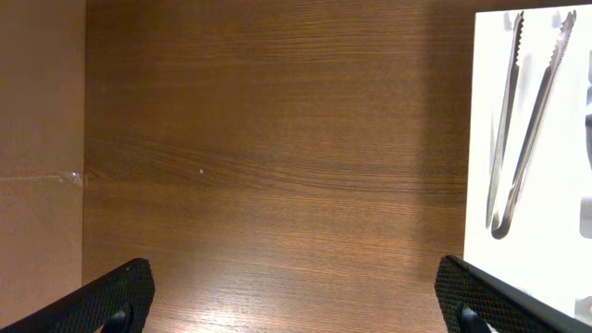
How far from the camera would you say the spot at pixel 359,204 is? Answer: 37.6 cm
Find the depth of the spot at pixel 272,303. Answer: 40.5 cm
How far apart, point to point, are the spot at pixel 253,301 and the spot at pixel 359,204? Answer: 19.7 cm
